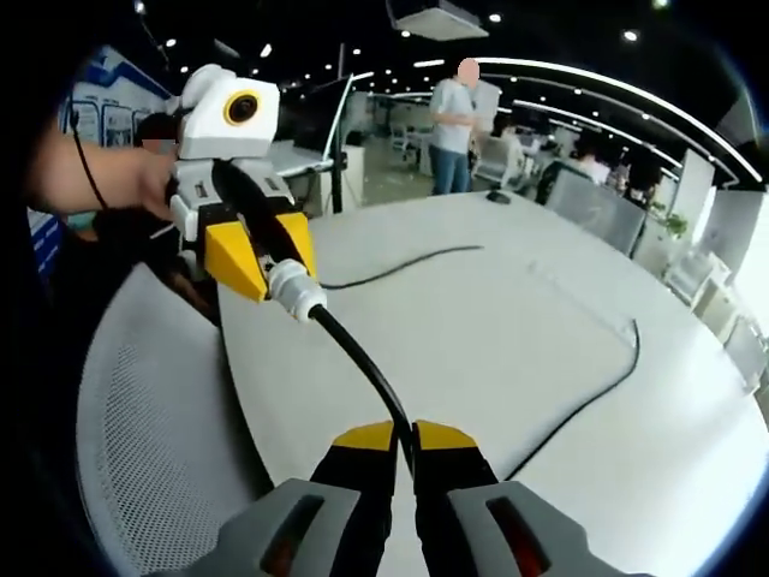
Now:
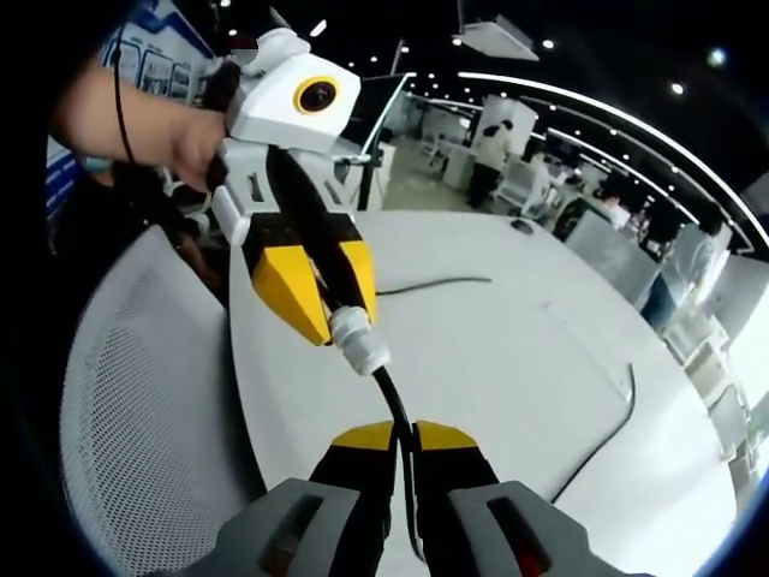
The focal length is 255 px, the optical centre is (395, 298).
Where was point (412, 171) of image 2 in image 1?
[387, 168]
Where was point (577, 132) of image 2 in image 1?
[542, 99]
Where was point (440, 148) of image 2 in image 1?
[410, 140]
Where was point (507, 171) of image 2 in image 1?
[480, 149]
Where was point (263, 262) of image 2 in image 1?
moved
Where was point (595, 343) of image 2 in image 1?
[589, 295]
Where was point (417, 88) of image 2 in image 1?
[377, 86]
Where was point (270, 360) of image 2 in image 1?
[263, 363]
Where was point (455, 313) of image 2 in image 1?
[437, 289]
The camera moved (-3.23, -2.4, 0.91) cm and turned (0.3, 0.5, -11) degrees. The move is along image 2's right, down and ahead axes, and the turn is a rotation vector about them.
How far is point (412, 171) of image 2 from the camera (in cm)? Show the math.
Same point in image 1: (387, 168)
Lens distortion: too large to triangulate
Depth by eye ≈ 415.3 cm
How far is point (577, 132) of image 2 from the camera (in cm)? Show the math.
Same point in image 1: (542, 99)
Lens distortion: too large to triangulate
Depth by eye ≈ 310.7 cm
